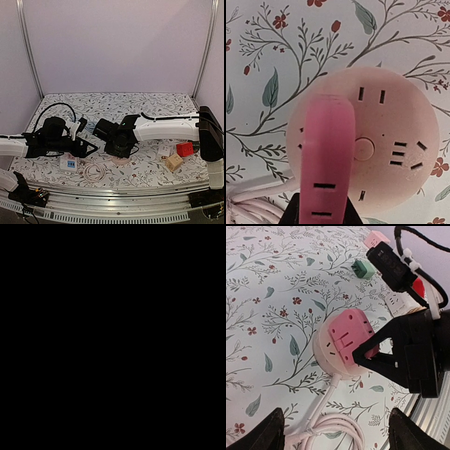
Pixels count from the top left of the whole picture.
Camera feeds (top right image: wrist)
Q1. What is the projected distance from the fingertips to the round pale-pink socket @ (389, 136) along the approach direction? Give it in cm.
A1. 2.7

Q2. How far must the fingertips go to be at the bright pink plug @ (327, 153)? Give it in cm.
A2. 5.1

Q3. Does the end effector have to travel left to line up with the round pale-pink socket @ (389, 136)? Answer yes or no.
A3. no

